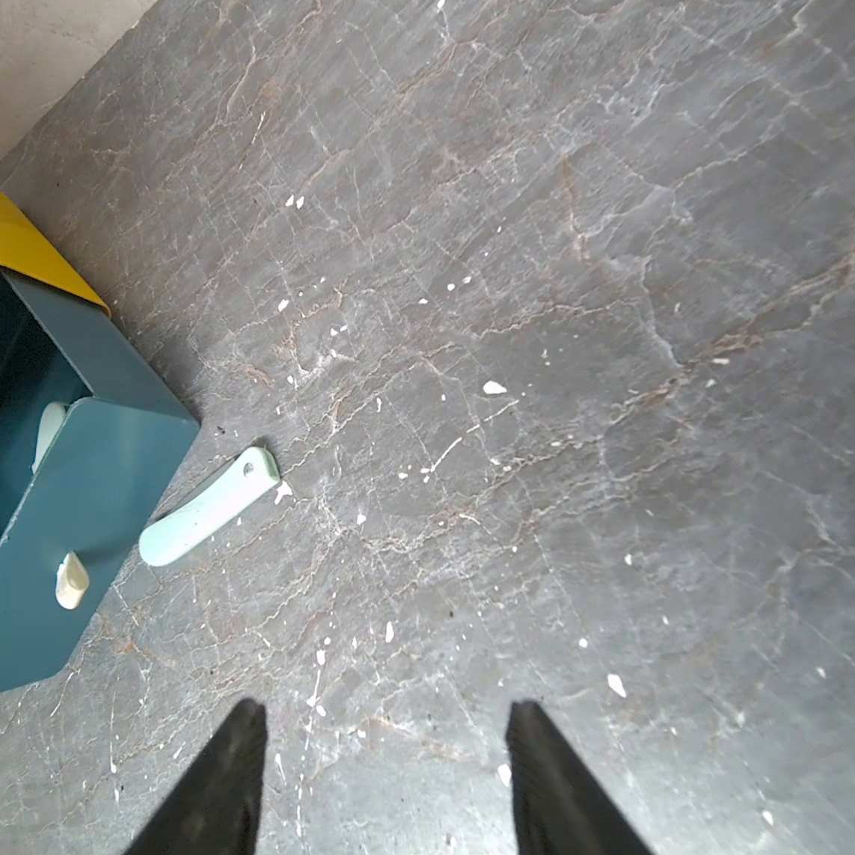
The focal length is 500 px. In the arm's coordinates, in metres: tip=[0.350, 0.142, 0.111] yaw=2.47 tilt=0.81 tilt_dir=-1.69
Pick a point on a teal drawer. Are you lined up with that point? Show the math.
Teal drawer: at (22, 529)
Going straight down, the gripper lands at: (530, 639)
Error right in the image ≈ -0.217 m
Error up in the image ≈ 0.036 m
Image right, in the arm's axes = (cos(yaw), sin(yaw)) = (cos(2.47), sin(2.47)) = (-0.783, 0.622)
Image up, in the arm's axes = (-sin(yaw), cos(yaw)) = (-0.622, -0.783)
Move = error right × image right + error up × image up = -0.217 × (-0.783, 0.622) + 0.036 × (-0.622, -0.783) = (0.148, -0.163) m
Goal = tip + move = (0.350, 0.142) + (0.148, -0.163) = (0.498, -0.021) m
Length of the move = √(0.148² + (-0.163)²) = 0.220 m
Lined up (within 0.02 m)? 0.220 ≥ 0.02, so no
